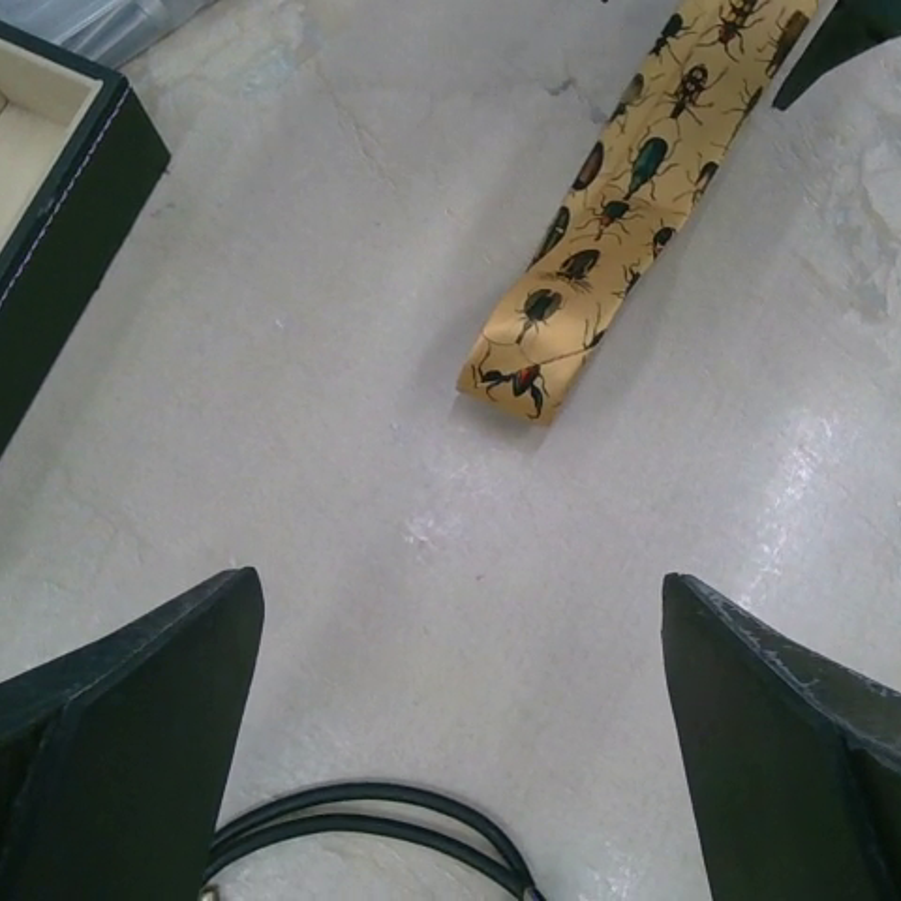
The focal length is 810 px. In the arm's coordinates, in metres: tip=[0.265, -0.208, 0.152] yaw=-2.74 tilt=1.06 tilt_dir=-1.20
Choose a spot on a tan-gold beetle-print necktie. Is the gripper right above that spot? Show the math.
Tan-gold beetle-print necktie: pixel (729, 38)
Where the gripper would land: (455, 608)
Error right in the image ≈ 0.108 m
Error up in the image ≈ 0.226 m
Image right, in the arm's axes = (cos(yaw), sin(yaw)) = (cos(-2.74), sin(-2.74)) = (-0.920, -0.391)
Image up, in the arm's axes = (-sin(yaw), cos(yaw)) = (0.391, -0.920)
Move = error right · image right + error up · image up = 0.108 · (-0.920, -0.391) + 0.226 · (0.391, -0.920) = (-0.011, -0.250) m
Target = tip + move = (0.265, -0.208) + (-0.011, -0.250) = (0.254, -0.458) m
Distance to move = √((-0.011)² + (-0.250)²) = 0.250 m
Lined up (within 0.02 m)? 0.250 ≥ 0.02, so no
